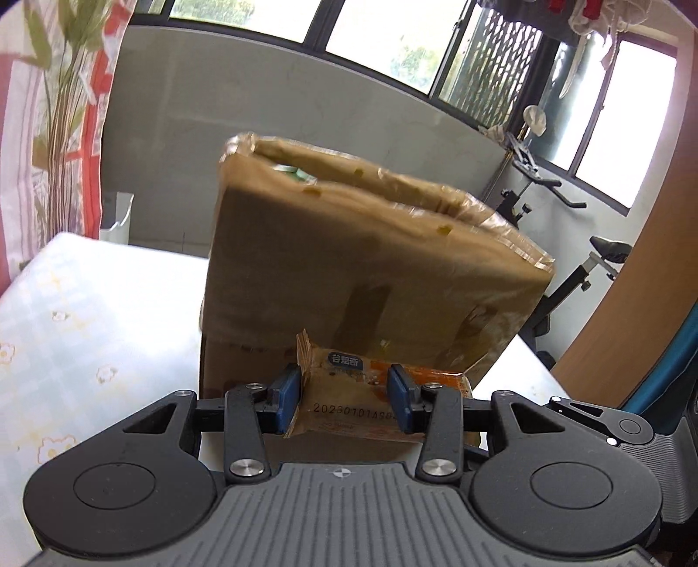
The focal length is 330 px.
1. Report the depth value at the point at (84, 180).
Somewhere near 0.49 m.
2. Based on this photo, what's the distance between the point at (70, 375) and the point at (275, 100)?
I'd say 1.32 m.
3. What is the depth value of the point at (562, 81)?
Around 1.49 m.
4. The point at (508, 455) to the point at (84, 180), how far?
Best guess: 0.78 m.
5. depth of the point at (491, 261)
That's 0.23 m.
6. Order the point at (275, 100) and the point at (508, 455) by distance to the camera: which is closest?
The point at (508, 455), I think.
7. Estimate depth: the point at (426, 237).
I'd say 0.20 m.
8. From this vantage point, how far off is the point at (70, 375)?
Around 0.23 m.
